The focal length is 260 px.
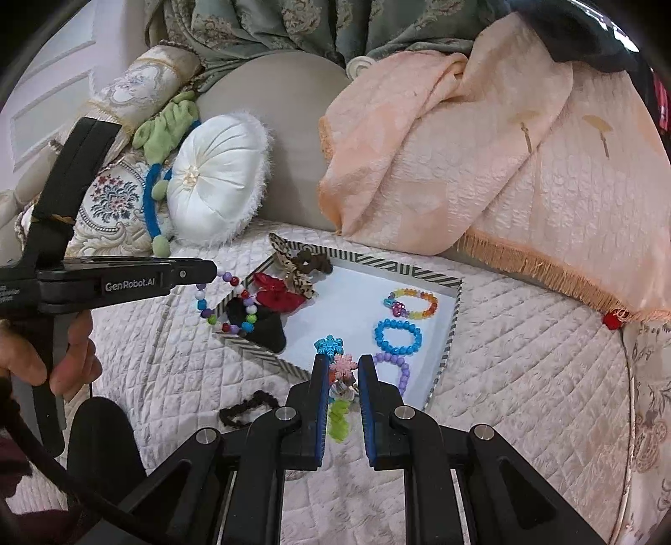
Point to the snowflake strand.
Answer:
(339, 359)

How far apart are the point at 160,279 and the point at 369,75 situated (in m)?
0.566

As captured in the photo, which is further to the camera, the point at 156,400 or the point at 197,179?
the point at 197,179

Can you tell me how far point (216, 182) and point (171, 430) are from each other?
52.5cm

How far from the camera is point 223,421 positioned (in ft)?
0.863

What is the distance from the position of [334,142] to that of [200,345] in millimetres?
470

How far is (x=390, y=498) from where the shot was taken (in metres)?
0.191

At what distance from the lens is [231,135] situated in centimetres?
50.0

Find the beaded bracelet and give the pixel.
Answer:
[227, 302]

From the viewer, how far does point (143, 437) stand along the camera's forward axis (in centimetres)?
24.8

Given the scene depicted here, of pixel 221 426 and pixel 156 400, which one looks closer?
pixel 221 426

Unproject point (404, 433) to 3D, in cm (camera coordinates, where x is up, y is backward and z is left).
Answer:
(-4.3, -7.1, -2.1)

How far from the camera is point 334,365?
125 millimetres

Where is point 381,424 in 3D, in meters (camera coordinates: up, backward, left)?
(-0.041, -0.077, -0.014)

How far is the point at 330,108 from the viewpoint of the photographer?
453 mm

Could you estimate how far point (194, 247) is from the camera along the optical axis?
622 millimetres

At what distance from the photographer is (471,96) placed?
34.8 cm

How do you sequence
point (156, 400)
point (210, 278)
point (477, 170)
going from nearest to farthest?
point (210, 278) → point (156, 400) → point (477, 170)

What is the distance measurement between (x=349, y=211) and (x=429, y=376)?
367mm
